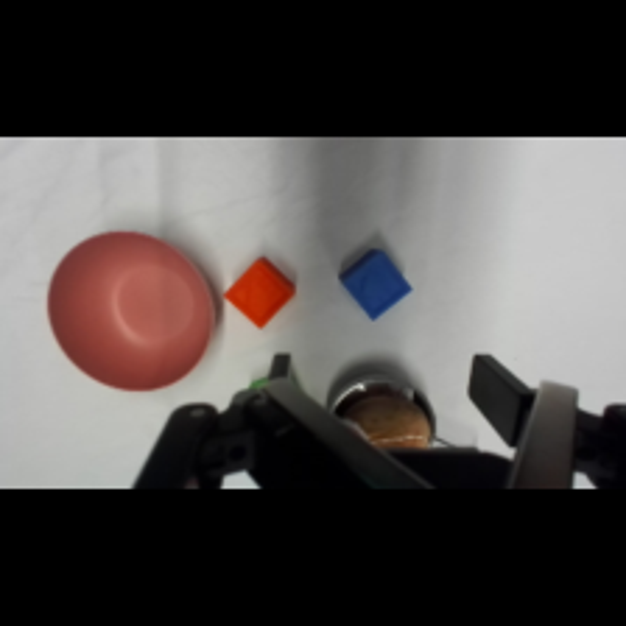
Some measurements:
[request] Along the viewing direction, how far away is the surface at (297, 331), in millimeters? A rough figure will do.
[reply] 425
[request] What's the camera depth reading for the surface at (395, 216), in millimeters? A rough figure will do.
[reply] 401
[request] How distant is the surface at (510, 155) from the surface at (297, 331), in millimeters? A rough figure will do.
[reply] 324
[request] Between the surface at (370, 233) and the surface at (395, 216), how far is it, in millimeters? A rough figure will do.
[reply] 35
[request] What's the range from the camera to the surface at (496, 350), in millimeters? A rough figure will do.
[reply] 439
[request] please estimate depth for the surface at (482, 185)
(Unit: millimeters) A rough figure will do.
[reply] 397
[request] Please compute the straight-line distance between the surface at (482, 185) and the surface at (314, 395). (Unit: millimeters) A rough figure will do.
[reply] 327
